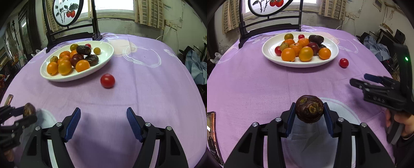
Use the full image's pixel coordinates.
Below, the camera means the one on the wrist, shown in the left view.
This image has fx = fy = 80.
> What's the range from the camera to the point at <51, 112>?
About 13.8 centimeters
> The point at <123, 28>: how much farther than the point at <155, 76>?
About 57.1 centimeters
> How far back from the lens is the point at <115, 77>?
About 18.9 centimeters
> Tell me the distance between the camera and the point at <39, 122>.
About 12.0 centimeters
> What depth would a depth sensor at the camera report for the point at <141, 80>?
About 17.4 centimeters
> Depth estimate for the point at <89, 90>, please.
About 17.1 centimeters
